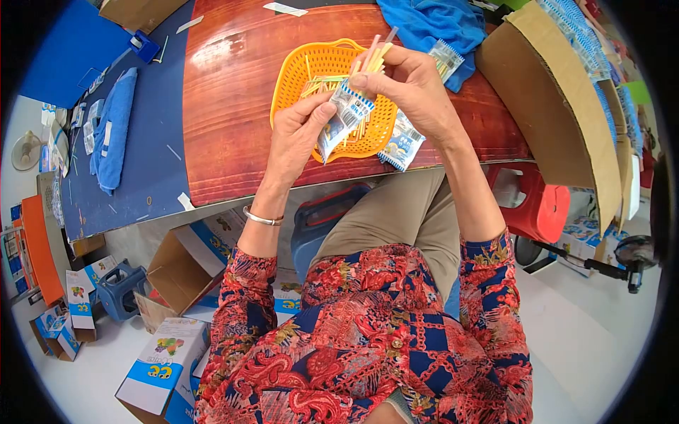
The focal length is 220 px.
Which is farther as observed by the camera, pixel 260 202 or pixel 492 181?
pixel 492 181

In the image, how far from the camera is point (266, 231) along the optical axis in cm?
29.9

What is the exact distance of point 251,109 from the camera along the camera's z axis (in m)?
0.381

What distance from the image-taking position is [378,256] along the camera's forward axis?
0.415 metres

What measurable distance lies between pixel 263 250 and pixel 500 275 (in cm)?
34.3

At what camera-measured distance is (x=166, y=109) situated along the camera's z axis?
36.5cm

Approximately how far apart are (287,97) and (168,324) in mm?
921

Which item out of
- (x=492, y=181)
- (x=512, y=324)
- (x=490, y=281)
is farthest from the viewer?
(x=492, y=181)

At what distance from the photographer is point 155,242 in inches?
43.54

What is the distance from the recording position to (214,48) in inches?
13.31

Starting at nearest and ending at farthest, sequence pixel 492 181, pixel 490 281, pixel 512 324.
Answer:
1. pixel 512 324
2. pixel 490 281
3. pixel 492 181

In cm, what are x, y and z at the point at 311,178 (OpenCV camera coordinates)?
(-4.2, -6.4, 40.3)

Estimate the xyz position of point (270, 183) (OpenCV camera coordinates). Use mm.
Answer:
(-79, -36, 265)

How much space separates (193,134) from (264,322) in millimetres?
403

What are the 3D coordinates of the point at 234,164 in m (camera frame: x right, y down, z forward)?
(-0.200, -0.096, 0.401)

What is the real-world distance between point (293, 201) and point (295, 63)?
79.5 centimetres

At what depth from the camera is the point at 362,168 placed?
39.9 centimetres

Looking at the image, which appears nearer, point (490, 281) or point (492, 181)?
point (490, 281)

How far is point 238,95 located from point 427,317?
1.658 feet

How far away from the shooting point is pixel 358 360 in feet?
0.597

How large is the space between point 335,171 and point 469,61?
38.8cm

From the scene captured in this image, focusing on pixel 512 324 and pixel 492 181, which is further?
pixel 492 181

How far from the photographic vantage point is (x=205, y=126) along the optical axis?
37.9 cm
